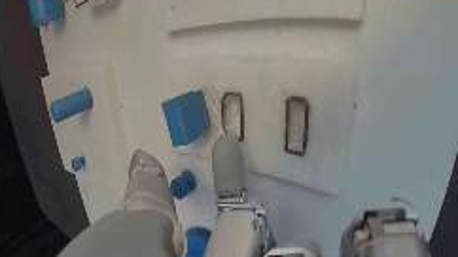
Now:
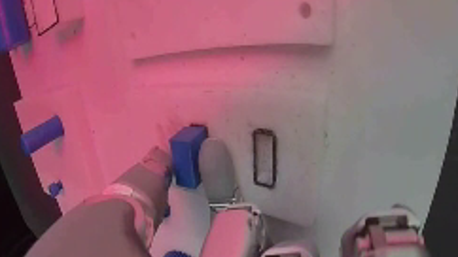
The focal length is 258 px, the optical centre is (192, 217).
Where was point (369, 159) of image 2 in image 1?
[394, 131]
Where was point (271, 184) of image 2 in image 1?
[301, 151]
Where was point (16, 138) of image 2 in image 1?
[39, 116]
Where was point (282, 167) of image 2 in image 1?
[313, 134]
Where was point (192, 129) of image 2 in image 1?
[225, 97]
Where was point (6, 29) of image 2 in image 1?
[41, 1]
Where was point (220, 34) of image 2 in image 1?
[259, 8]
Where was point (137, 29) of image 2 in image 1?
[178, 1]
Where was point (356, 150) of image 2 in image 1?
[382, 121]
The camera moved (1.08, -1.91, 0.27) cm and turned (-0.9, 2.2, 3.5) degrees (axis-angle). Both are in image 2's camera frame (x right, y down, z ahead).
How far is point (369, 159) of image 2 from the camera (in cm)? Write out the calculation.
Same point in image 1: (394, 131)
Lens distortion: too large to triangulate
Estimated depth ~ 9.6 cm
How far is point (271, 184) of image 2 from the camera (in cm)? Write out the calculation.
Same point in image 1: (301, 151)
Lens distortion: too large to triangulate
Estimated depth ~ 12.2 cm
